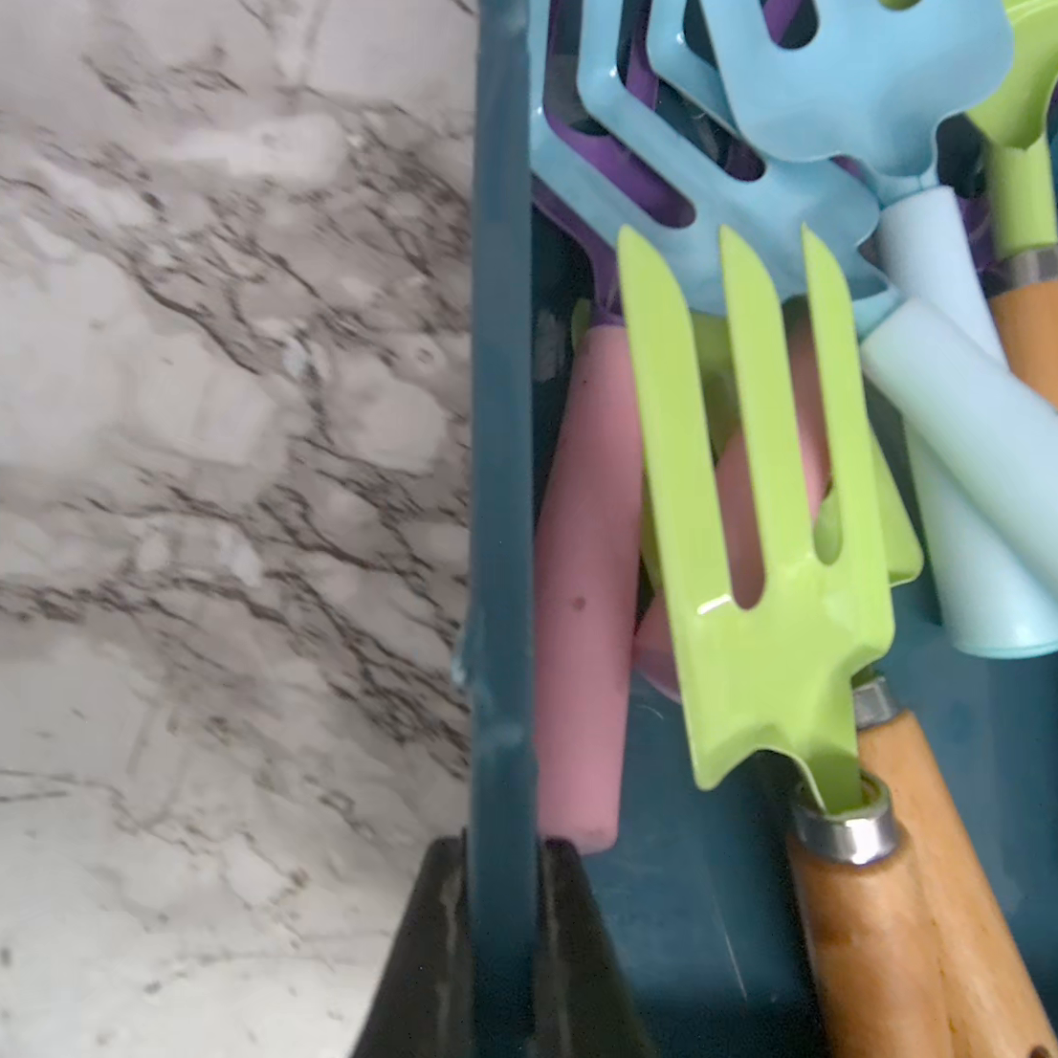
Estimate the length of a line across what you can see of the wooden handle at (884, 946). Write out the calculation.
Real size: about 2.3 cm
Edges: (810, 962), (937, 936)
Size in the image = sqrt((937 - 810)^2 + (962 - 936)^2) = 130 px
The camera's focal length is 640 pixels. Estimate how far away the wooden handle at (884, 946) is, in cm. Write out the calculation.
Distance = focal length * real size / size in the image = 640 * 2.3 / 130 = 11.3 cm
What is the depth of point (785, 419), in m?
0.114
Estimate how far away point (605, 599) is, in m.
0.120
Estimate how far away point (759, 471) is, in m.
0.113
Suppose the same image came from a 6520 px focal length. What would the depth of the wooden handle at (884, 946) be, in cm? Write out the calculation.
Distance = focal length * real size / size in the image = 6520 * 2.3 / 130 = 115.4 cm
